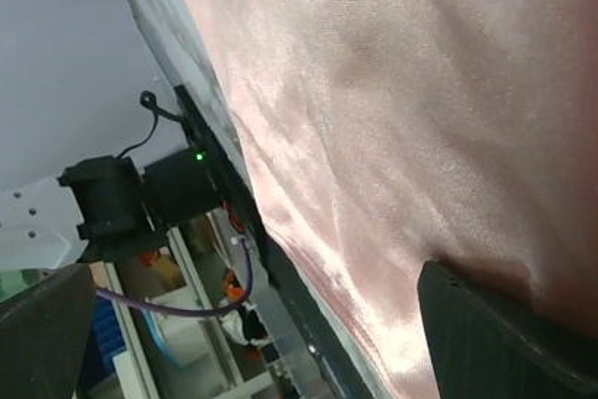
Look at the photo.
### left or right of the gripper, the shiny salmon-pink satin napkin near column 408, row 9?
right

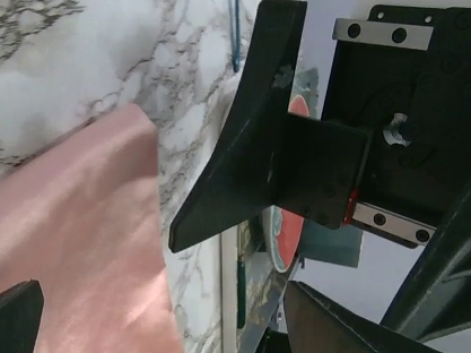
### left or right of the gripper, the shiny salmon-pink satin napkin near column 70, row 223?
left

